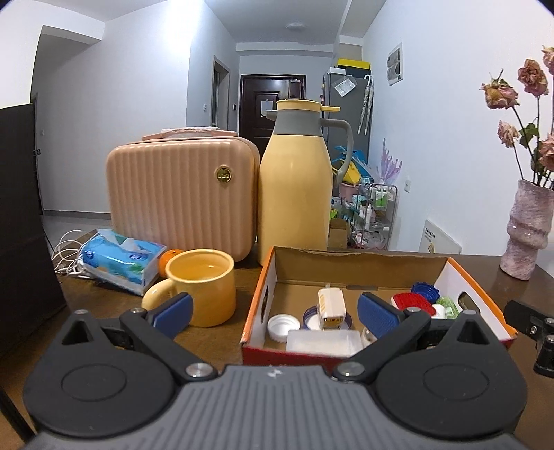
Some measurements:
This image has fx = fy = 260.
depth of the white charger seen at <330, 304> (cm):
31.4
depth diff pixel <224, 41> - pixel <400, 283> (cm):
269.5
depth to the orange-edged cardboard box seen at <360, 264> (cm):
41.8
the tissue pack seen at <121, 259> distance from viewpoint (cm):
36.1
the tall yellow thermos seen at <296, 190> distance from pixel <244, 401> (cm):
39.9
the tall yellow thermos seen at <296, 190> vs the yellow mug seen at <204, 287> closest:
yellow mug
camera depth of the peach case seen at <183, 194> (cm):
43.4
